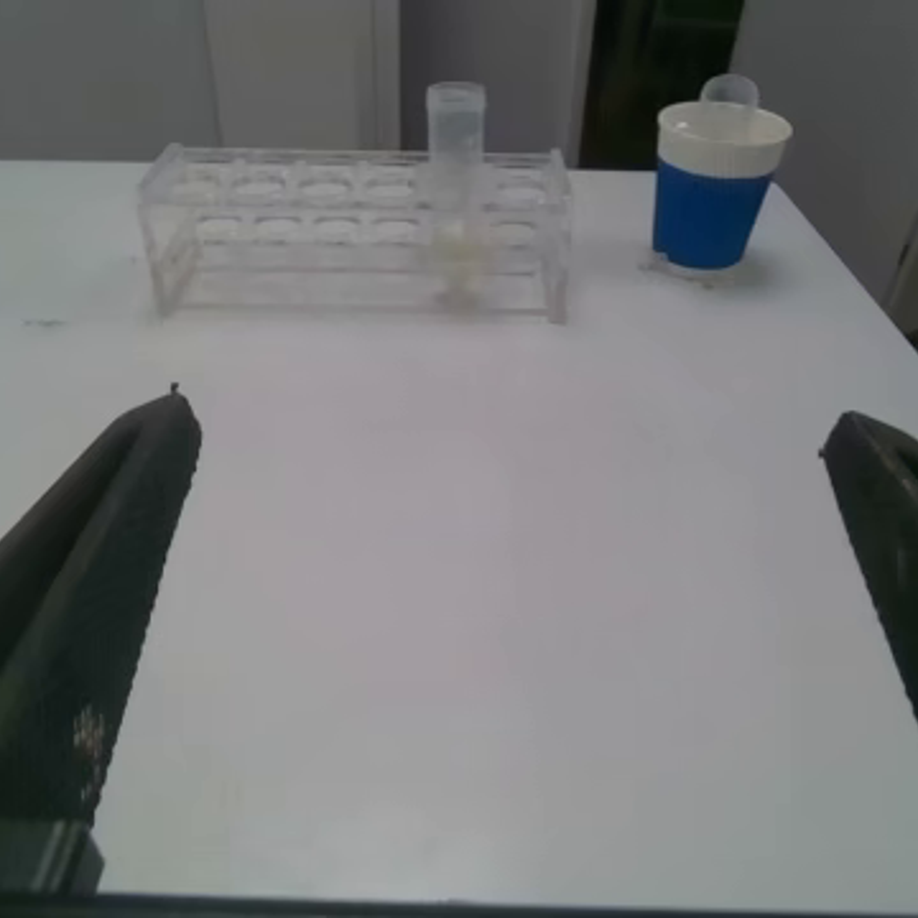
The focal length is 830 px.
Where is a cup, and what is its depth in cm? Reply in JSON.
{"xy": [722, 138], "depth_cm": 48.7}
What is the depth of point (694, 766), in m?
0.27
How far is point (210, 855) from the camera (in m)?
0.25
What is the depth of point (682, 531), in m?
0.35
